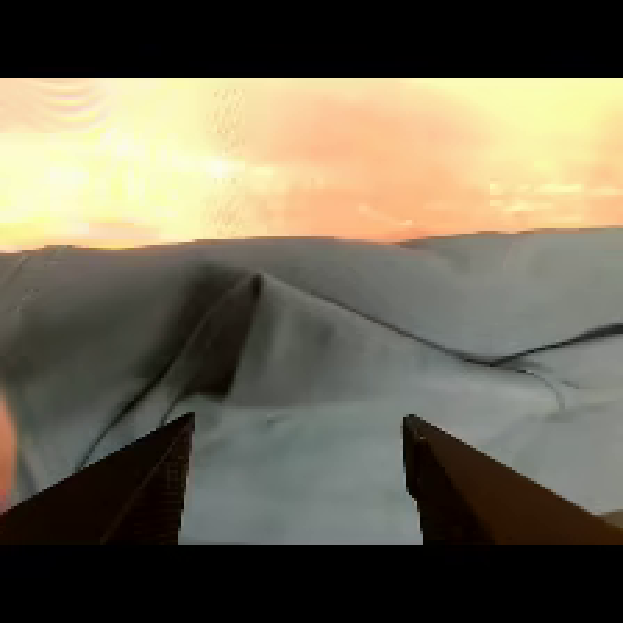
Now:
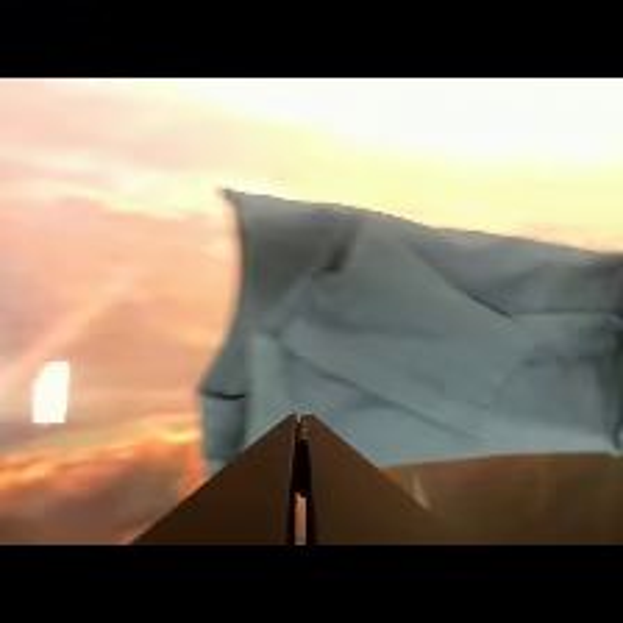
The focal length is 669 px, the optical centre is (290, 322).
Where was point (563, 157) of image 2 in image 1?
out of view
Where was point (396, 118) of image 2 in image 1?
out of view
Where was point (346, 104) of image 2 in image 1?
out of view
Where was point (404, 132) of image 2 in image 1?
out of view
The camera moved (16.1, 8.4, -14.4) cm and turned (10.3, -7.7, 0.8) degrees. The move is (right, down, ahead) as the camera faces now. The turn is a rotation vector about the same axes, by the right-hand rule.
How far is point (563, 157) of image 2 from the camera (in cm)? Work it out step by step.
In image 1: out of view, so can't triangulate
Depth ≈ 51.2 cm
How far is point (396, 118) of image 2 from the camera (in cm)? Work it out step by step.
In image 1: out of view, so can't triangulate
Depth ≈ 46.0 cm
